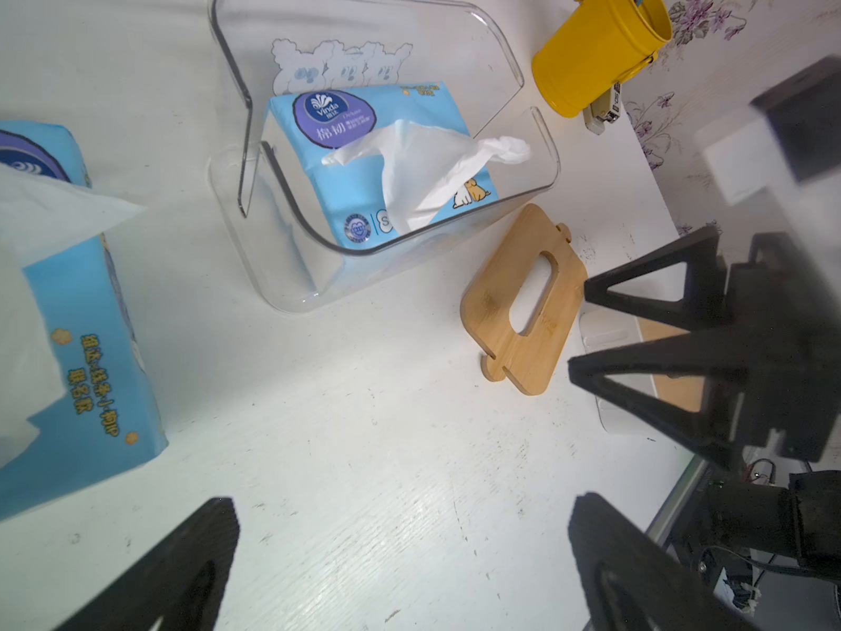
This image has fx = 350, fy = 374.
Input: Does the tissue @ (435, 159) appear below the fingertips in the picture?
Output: No
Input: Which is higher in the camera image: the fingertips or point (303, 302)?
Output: Point (303, 302)
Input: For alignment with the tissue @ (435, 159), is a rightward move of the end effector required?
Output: Yes
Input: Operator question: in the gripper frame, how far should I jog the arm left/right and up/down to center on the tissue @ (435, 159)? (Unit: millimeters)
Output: 16 mm to the right, 70 mm up
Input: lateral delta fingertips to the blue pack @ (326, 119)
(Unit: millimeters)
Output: 44 mm to the left
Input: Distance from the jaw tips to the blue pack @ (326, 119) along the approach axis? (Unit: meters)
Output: Around 0.159 m
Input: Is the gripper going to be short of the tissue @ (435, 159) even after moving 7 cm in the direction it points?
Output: Yes
